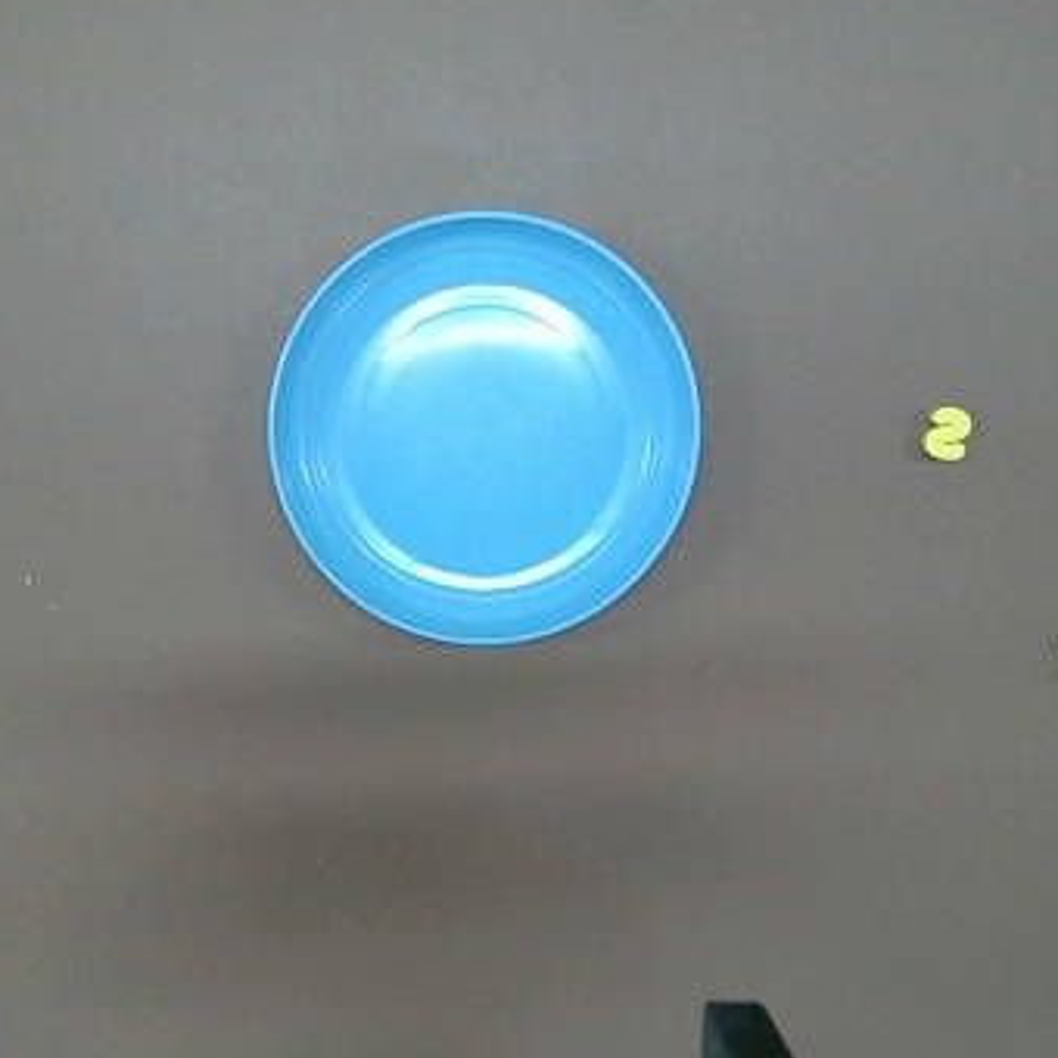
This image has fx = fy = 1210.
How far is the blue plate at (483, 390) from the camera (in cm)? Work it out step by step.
Actual span ≈ 19.7 cm
Opposite edges: (483, 213), (483, 642)
Span in pixels = 642 − 213 = 429 px
Distance = focal length × actual span ÷ span in pixels = 1210 × 19.7 ÷ 429 = 55.6 cm
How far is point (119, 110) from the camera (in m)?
0.56
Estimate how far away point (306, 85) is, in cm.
55.3
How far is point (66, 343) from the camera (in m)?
0.57
